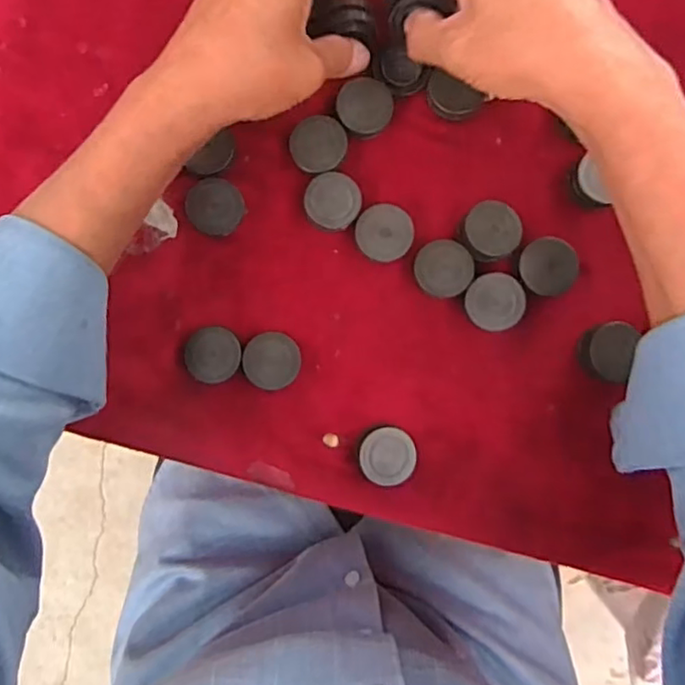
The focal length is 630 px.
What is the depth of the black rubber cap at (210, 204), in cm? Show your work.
Edges: (183, 208), (245, 208)
Physical size ~ 3.7 cm
Apparent size = 245 - 183 = 62 px
Distance = focal length * physical size / apparent size = 630 * 3.7 / 62 = 37.6 cm
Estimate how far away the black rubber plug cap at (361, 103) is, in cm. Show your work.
Edges: (364, 76), (364, 138)
Physical size ~ 3.6 cm
Apparent size = 138 - 76 = 62 px
Distance = focal length * physical size / apparent size = 630 * 3.6 / 62 = 36.6 cm
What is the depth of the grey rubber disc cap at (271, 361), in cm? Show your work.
Edges: (241, 361), (302, 361)
Physical size ~ 3.6 cm
Apparent size = 302 - 241 = 61 px
Distance = focal length * physical size / apparent size = 630 * 3.6 / 61 = 37.2 cm
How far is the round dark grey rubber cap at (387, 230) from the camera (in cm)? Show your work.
Edges: (353, 233), (414, 233)
Physical size ~ 3.6 cm
Apparent size = 414 - 353 = 61 px
Distance = focal length * physical size / apparent size = 630 * 3.6 / 61 = 37.2 cm
